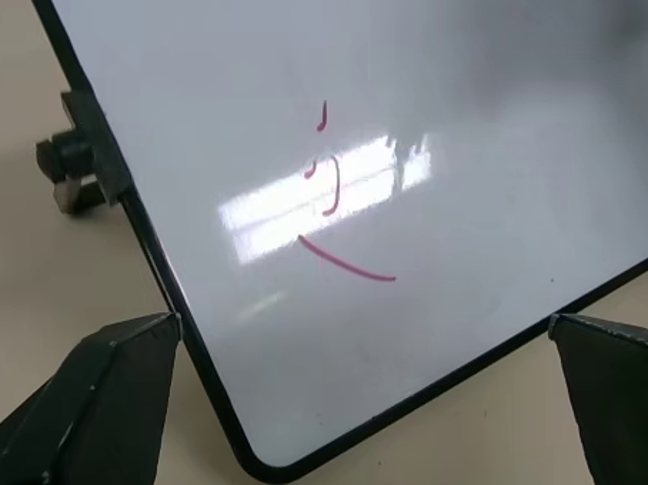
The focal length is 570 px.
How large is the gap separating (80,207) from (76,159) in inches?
3.69

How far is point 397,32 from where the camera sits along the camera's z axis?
0.207 meters

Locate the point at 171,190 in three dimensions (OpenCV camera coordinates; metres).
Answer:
(-0.044, -0.015, 0.165)

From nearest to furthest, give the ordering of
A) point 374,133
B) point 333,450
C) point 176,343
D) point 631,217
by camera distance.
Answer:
1. point 176,343
2. point 333,450
3. point 374,133
4. point 631,217

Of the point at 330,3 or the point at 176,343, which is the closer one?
the point at 176,343

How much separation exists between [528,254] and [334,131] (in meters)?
0.084

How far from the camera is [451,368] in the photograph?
0.603ft

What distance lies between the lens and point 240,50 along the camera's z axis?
0.183 metres

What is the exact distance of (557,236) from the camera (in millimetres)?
214

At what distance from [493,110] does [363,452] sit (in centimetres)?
13.4

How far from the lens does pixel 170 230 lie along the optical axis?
0.534 ft

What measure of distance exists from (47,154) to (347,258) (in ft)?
0.296

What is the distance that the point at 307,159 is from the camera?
183 millimetres

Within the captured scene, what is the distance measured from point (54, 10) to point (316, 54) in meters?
0.080

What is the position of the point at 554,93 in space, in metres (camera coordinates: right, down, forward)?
(0.092, -0.060, 0.230)

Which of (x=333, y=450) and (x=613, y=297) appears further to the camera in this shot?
(x=613, y=297)

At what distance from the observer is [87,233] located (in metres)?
0.228

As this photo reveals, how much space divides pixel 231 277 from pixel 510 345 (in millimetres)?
99

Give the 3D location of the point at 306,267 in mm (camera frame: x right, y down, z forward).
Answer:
(-6, 8, 175)

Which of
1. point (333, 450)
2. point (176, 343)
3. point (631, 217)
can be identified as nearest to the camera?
point (176, 343)

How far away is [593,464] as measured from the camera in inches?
3.45

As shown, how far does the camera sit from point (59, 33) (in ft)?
0.540

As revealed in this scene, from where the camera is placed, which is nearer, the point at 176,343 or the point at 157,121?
the point at 176,343
